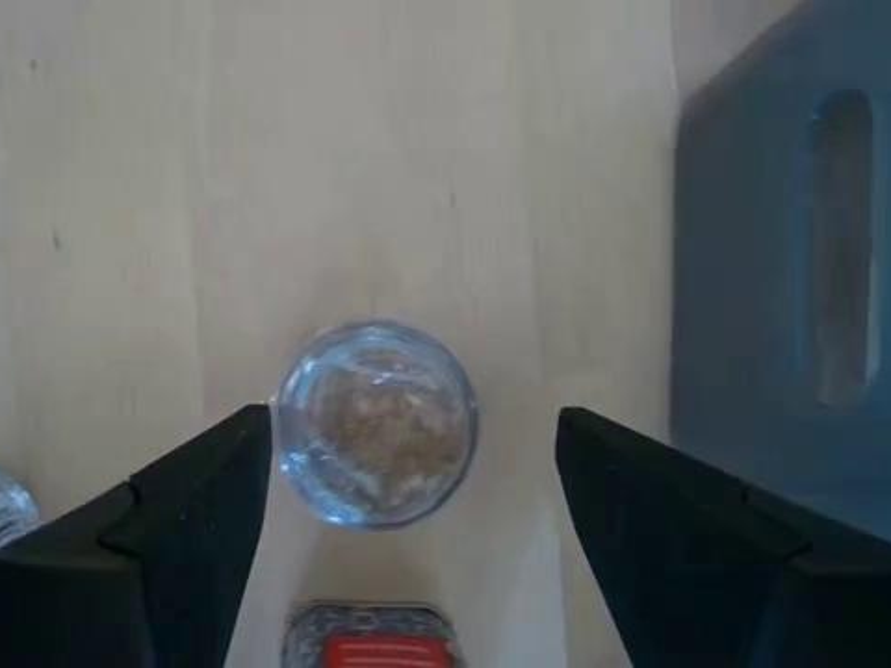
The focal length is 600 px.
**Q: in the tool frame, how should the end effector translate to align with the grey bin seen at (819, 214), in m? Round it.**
right 0.08 metres, up 0.04 metres

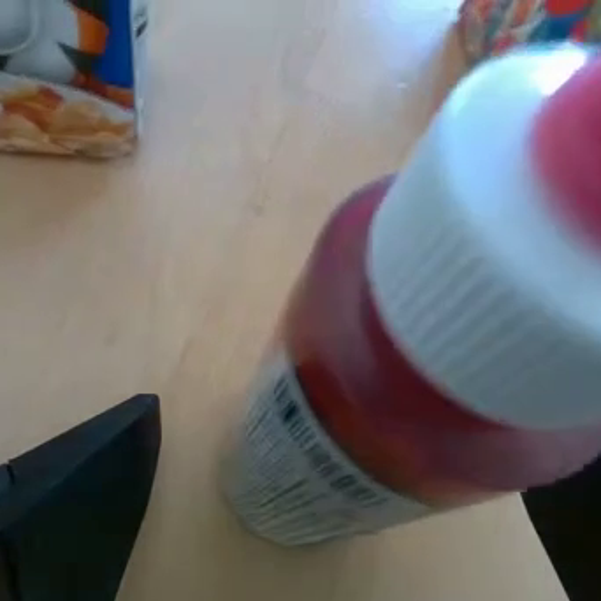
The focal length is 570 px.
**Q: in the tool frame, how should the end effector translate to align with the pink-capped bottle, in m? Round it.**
right 0.01 metres, up 0.05 metres

